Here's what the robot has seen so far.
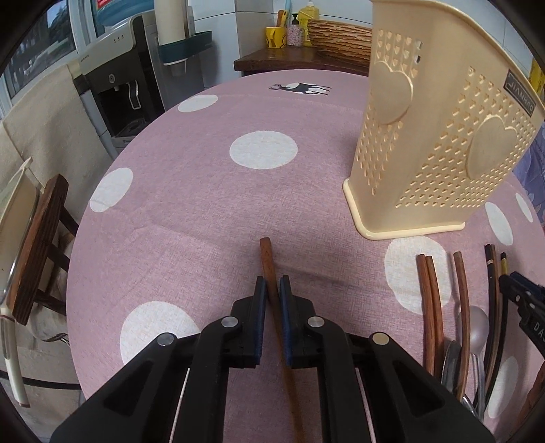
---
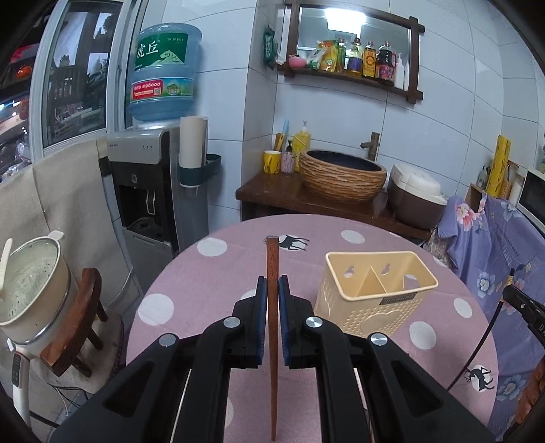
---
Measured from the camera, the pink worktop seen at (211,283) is 37.5cm away.
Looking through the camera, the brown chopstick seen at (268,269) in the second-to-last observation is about 13.8cm away.
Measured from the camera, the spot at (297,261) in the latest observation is 45.4cm away.
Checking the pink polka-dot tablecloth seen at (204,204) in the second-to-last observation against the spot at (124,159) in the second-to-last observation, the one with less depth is the pink polka-dot tablecloth seen at (204,204) in the second-to-last observation.
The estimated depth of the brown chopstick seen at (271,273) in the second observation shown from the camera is 11.2cm.
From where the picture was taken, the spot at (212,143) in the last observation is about 78.2cm away.
